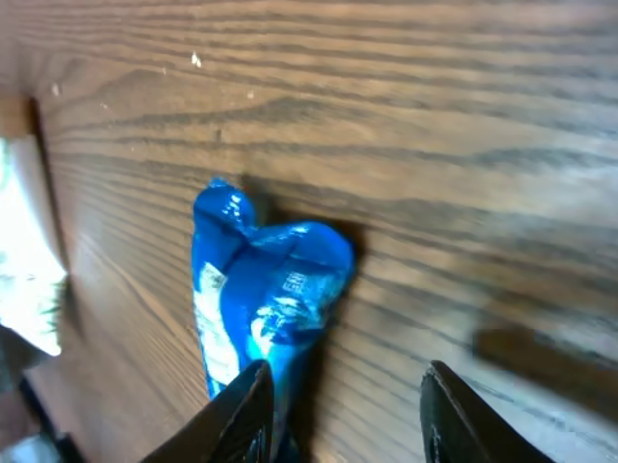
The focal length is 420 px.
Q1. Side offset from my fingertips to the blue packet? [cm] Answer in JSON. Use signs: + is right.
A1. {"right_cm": -2.1}

